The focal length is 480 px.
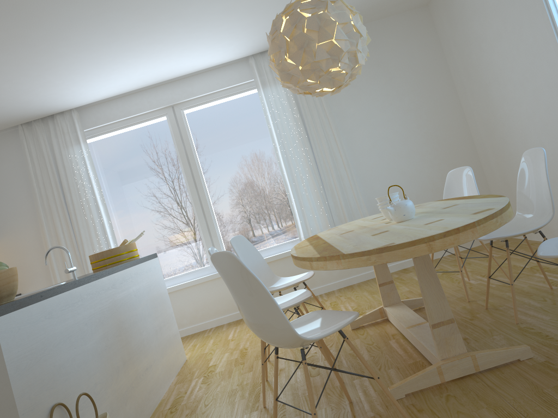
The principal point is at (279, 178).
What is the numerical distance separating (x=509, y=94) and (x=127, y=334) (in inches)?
145

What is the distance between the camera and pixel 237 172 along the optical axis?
211 inches

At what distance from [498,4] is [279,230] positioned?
3.02 meters

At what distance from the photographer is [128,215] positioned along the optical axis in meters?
5.35

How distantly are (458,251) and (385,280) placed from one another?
74 centimetres

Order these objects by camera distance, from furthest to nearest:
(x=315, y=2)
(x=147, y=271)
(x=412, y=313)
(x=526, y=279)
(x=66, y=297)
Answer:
(x=147, y=271) > (x=526, y=279) > (x=412, y=313) > (x=315, y=2) > (x=66, y=297)

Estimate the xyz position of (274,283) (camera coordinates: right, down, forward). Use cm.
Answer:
(-4, 80, 368)

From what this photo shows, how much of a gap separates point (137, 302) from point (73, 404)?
1.20 meters

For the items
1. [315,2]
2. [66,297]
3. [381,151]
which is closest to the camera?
[66,297]

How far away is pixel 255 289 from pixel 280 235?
3471 mm

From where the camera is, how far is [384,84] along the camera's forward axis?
5333mm

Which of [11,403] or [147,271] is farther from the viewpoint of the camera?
[147,271]

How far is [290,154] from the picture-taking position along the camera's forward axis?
204 inches

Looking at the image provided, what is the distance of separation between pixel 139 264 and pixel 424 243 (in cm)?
245

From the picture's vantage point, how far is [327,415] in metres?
2.27

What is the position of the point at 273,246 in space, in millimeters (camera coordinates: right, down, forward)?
(-57, 745, 5300)

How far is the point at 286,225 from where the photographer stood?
17.5 feet

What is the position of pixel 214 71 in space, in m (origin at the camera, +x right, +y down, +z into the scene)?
(-0.72, -1.19, 5.35)

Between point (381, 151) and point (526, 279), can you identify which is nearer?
point (526, 279)

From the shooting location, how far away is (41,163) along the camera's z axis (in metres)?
5.24

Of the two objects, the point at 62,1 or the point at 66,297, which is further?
the point at 62,1

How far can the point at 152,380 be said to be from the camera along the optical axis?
321 centimetres

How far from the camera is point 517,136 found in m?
4.37
